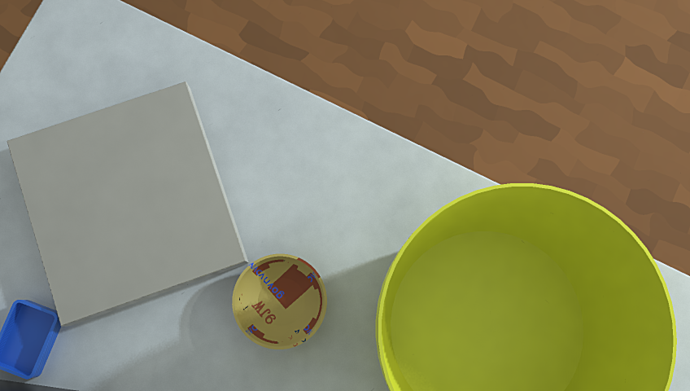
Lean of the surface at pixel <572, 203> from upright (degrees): 1
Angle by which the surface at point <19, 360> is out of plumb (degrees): 90
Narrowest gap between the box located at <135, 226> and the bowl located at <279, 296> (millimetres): 6
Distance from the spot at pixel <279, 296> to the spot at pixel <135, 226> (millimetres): 165
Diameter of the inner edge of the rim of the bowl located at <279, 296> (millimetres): 91
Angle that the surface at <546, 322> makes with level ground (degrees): 0
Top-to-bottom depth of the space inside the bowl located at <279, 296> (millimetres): 28
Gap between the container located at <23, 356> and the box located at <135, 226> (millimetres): 4
